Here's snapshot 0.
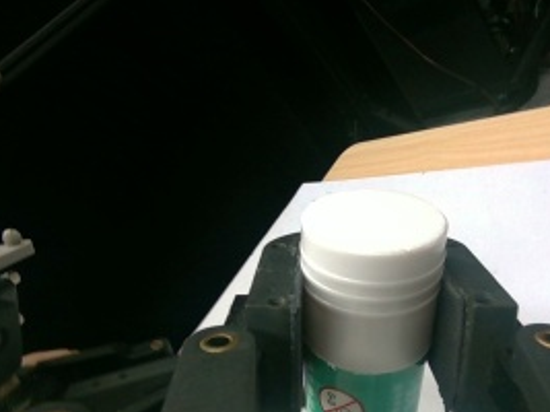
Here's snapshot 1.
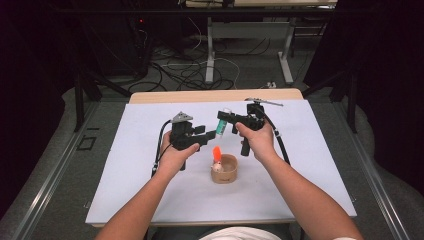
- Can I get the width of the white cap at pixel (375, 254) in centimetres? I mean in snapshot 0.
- 2.4 cm
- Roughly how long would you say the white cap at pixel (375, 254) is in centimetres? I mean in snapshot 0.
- 3.6 cm
